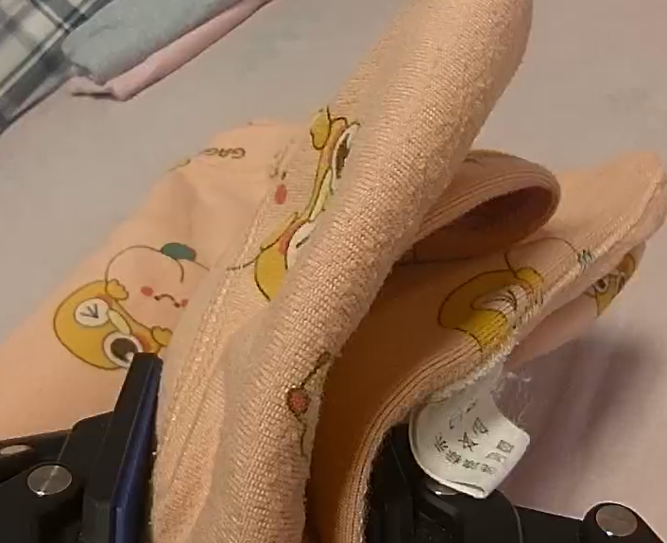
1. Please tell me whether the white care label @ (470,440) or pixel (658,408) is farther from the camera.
pixel (658,408)
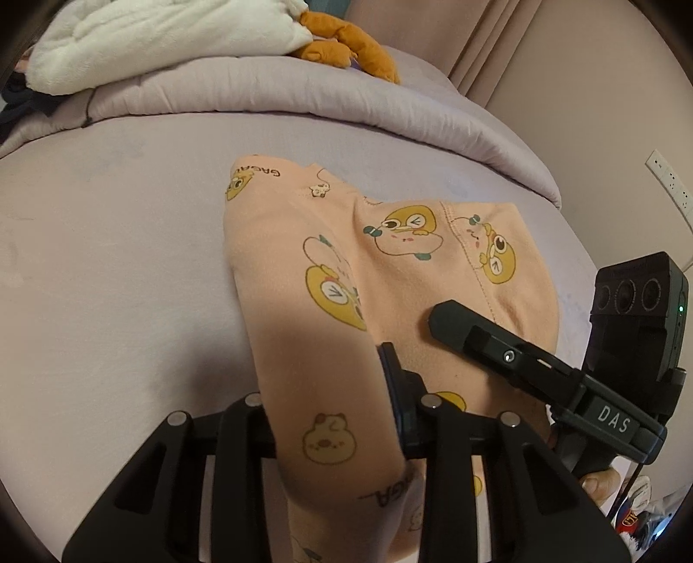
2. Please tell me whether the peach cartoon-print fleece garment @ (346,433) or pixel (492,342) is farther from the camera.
pixel (492,342)
